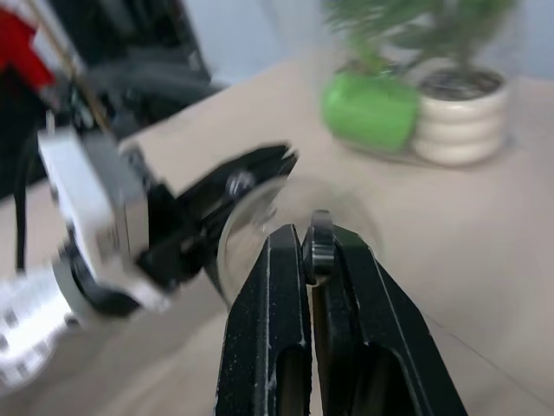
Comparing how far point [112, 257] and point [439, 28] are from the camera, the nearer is point [112, 257].
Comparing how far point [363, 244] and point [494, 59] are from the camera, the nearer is point [363, 244].
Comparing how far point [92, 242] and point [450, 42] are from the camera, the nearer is point [92, 242].
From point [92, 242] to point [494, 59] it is 13 in.
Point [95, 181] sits 5 in from the camera.
